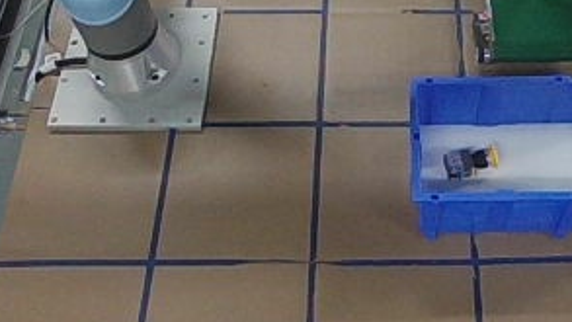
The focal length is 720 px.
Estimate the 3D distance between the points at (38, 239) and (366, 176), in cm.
50.3
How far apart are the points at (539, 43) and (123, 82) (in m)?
0.678
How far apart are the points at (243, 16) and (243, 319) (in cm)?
55.8
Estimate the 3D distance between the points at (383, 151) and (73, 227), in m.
0.488
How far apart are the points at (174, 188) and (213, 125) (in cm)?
12.4
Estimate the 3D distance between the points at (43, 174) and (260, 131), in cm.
34.6
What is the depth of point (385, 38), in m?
1.265
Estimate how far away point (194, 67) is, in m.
1.225
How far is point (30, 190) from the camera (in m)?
1.124
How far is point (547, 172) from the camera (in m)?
1.098
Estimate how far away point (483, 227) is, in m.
1.075
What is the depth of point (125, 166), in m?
1.147
